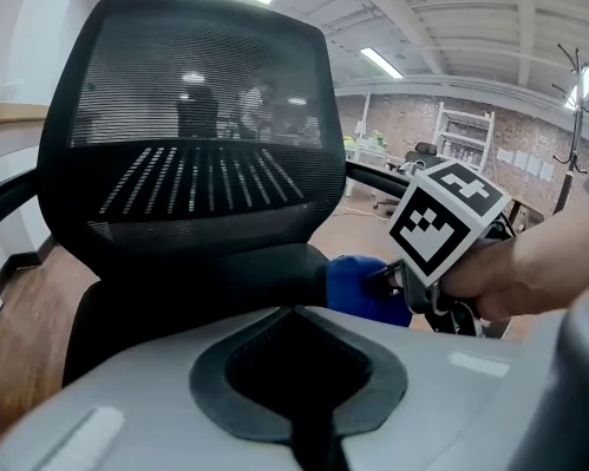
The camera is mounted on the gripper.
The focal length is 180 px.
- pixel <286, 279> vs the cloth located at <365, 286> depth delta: 0.091 m
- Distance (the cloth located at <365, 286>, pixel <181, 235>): 0.298 m
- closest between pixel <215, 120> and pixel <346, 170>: pixel <215, 120>
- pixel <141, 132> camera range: 0.171 m
